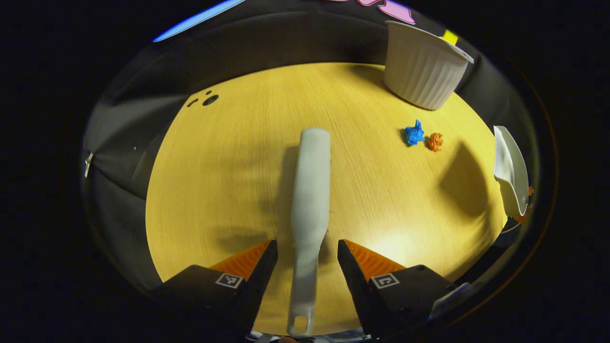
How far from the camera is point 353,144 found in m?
0.20

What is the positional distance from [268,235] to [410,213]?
0.17 m

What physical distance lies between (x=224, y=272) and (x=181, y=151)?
0.918 ft

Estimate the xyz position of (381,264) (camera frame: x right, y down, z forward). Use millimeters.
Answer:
(57, 76, 84)

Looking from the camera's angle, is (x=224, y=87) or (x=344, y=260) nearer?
(x=344, y=260)

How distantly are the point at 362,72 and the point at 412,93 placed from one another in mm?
181

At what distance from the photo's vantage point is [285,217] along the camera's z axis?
6.52 inches

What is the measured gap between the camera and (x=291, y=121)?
235mm

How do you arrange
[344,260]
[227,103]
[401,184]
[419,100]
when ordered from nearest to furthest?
1. [344,260]
2. [401,184]
3. [419,100]
4. [227,103]

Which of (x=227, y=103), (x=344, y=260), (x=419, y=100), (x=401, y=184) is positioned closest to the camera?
(x=344, y=260)

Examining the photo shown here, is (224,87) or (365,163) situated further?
(224,87)

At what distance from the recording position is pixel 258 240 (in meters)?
0.15

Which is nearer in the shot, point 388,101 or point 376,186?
point 376,186

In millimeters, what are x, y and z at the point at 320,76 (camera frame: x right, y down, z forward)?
(40, -279, 310)

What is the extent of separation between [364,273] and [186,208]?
241 mm

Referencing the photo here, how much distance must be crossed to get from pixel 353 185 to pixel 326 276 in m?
0.13

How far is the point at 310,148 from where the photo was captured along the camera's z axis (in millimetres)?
145

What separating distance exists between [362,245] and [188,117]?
462mm

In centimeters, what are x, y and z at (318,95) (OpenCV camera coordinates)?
(2.8, -17.7, 26.5)

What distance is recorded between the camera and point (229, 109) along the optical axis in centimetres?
27.0

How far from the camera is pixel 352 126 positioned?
22.1 cm

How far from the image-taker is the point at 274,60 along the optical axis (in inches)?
12.57

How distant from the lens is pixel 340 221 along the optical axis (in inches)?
6.25
